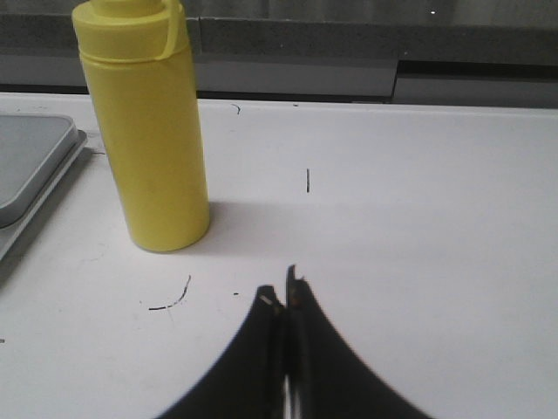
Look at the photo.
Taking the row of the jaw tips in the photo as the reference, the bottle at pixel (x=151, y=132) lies above it.
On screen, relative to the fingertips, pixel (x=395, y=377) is lower.
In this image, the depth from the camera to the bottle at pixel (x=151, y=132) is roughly 258 millimeters.
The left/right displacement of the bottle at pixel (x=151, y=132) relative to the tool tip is 79 millimeters to the left.
